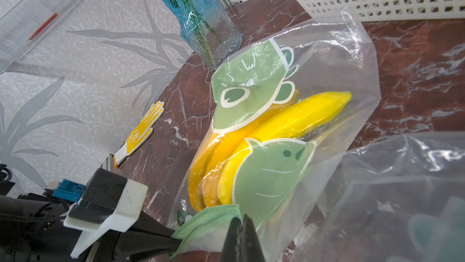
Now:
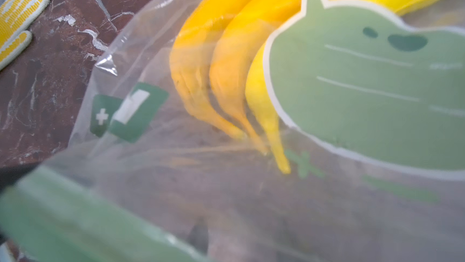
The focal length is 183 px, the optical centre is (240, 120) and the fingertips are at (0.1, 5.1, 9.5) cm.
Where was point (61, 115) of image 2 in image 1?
[153, 176]
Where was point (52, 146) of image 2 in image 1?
[146, 193]
